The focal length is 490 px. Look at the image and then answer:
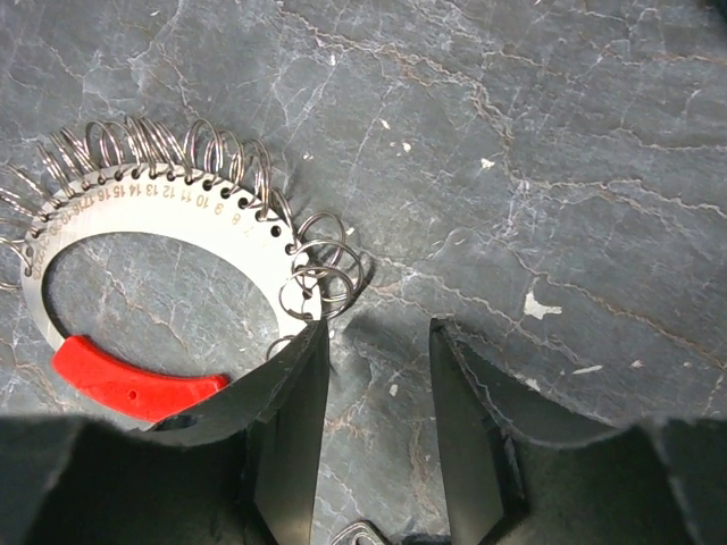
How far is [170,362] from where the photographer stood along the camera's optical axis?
18.4cm

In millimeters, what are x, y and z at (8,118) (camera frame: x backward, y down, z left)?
(-213, -65, 150)

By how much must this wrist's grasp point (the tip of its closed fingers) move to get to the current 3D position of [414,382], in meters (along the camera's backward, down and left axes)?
(-0.006, 0.017, -0.011)

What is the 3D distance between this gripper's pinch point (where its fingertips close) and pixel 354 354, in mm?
17

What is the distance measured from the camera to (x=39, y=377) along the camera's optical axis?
205 mm

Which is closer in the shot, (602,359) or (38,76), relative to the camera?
(602,359)

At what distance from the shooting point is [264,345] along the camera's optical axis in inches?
6.78

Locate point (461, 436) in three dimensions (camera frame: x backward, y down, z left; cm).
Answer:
(-8.7, 2.9, -1.8)

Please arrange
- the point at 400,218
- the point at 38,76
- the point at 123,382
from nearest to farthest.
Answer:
the point at 400,218, the point at 123,382, the point at 38,76

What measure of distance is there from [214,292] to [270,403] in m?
0.102

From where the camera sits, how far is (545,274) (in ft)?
0.469

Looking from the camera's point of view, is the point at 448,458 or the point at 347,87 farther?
the point at 347,87

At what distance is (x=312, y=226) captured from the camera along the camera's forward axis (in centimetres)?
16.7

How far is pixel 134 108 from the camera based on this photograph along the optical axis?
7.59 inches

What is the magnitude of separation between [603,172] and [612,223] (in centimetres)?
1.5

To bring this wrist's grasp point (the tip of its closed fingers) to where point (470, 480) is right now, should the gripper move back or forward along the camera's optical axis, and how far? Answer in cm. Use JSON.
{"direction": "back", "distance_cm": 7.2}

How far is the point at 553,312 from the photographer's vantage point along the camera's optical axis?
0.466 feet

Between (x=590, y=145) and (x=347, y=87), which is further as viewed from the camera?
(x=347, y=87)

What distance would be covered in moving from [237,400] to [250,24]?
0.472 feet

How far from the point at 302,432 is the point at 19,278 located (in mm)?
175

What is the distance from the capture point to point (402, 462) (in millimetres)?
156

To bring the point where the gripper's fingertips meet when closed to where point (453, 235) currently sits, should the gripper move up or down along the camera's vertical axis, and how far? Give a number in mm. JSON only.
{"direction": "up", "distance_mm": 29}

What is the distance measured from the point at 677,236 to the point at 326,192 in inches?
4.19

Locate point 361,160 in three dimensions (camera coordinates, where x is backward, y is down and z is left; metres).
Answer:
(-0.162, -0.037, 0.000)

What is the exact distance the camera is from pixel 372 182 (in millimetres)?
161

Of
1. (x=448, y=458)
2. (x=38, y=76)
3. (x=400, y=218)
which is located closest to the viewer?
(x=448, y=458)
